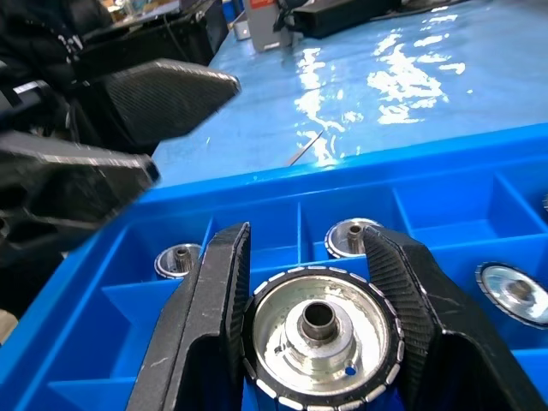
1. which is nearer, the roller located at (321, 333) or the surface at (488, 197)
the roller located at (321, 333)
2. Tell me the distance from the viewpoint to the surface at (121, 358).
17.7 centimeters
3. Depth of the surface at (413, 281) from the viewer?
7.0 centimeters
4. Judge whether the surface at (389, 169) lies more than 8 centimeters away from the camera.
yep
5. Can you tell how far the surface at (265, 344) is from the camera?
7.2 centimeters
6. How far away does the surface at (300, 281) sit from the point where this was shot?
8.4 centimeters
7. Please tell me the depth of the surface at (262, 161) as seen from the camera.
32.1 centimeters
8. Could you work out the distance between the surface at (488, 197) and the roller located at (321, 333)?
15.7 centimeters
